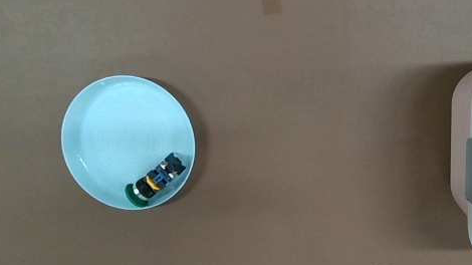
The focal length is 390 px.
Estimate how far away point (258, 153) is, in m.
0.531
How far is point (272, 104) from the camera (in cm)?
51.9
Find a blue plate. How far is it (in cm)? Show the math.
Position in the image: (125, 122)
Edge pixels: (61, 142), (194, 142)
Size in the image = 194 - 61 = 133 px
Real size ≈ 18.7 cm
Distance from the camera = focal length × real size / size in the image = 390 × 18.7 / 133 = 54.8 cm
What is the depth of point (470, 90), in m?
0.387
